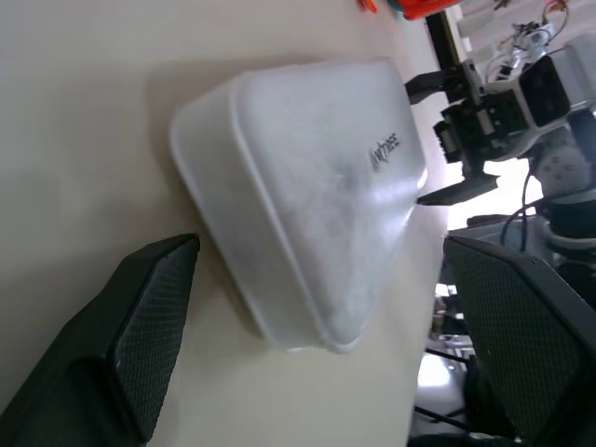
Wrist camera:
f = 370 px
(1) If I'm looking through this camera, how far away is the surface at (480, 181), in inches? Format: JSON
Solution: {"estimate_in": 10.7}
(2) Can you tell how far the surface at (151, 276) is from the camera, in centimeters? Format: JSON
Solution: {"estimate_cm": 7.0}
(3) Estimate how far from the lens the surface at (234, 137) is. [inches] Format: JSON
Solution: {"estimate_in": 3.4}
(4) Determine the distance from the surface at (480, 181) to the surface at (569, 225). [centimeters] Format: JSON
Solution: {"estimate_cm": 15.7}
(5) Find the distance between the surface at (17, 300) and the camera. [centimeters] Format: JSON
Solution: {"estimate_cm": 7.0}
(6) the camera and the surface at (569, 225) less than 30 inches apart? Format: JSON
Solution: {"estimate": true}
